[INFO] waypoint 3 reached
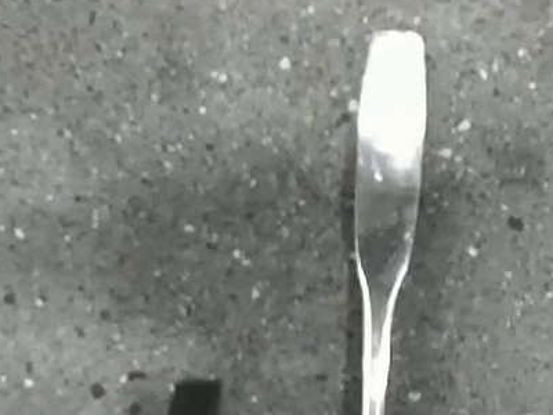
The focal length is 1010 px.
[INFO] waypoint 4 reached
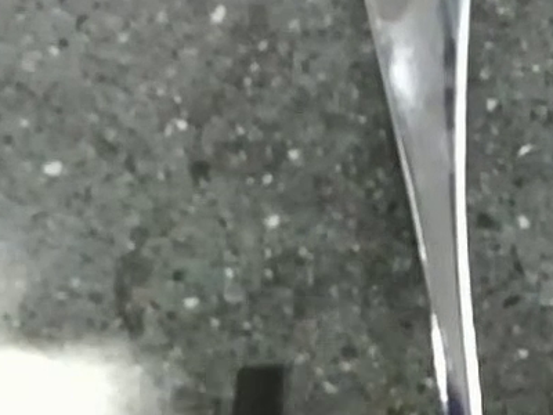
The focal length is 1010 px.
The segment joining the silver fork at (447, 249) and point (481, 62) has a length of 3.4 centimetres.
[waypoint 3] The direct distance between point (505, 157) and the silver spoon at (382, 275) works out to 4.0 centimetres.
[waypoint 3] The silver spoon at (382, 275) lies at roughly 23.9 centimetres from the camera.
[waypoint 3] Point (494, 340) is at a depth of 24.8 centimetres.
